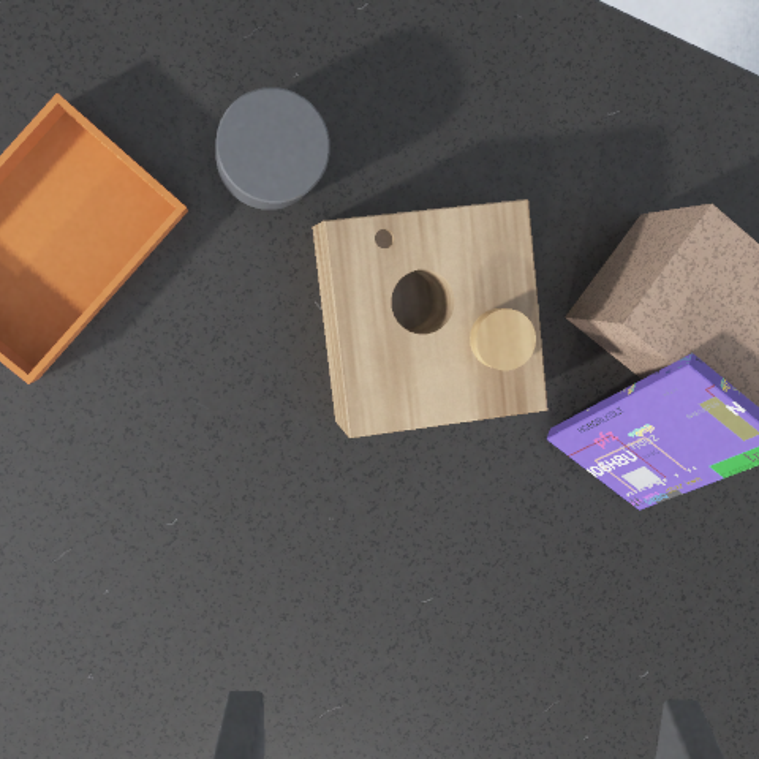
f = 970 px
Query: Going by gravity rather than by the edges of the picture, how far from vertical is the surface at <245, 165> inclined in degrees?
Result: around 90°
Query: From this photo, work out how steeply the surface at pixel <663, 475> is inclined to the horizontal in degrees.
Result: around 56°
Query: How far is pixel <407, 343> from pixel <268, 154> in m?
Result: around 0.09 m
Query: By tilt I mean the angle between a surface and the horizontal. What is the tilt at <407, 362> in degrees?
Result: around 0°
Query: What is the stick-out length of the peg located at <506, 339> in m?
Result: around 0.01 m
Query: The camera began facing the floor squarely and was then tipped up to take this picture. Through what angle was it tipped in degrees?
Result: around 11°
